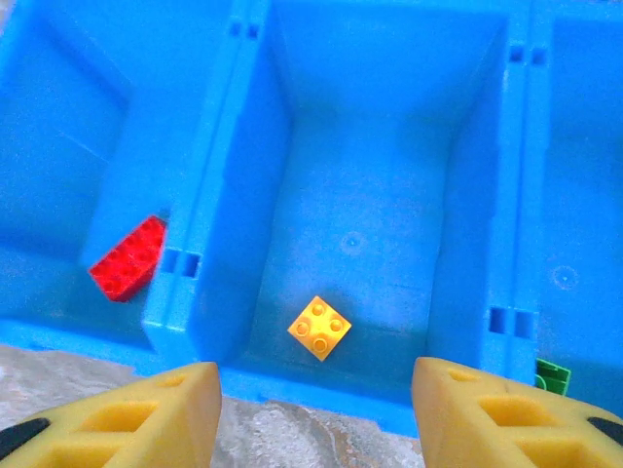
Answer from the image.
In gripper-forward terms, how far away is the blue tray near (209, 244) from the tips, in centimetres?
9.9cm.
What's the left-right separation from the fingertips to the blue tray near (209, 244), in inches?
2.0in to the left, roughly.
